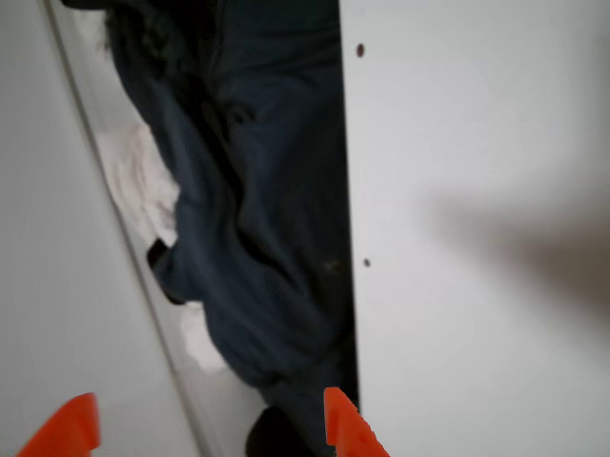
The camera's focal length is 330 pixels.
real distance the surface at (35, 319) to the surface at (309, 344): 881 millimeters
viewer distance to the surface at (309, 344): 491 millimeters
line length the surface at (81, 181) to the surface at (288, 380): 805 millimeters
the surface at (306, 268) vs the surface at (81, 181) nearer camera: the surface at (306, 268)
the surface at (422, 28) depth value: 160 millimeters
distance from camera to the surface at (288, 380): 587 millimeters
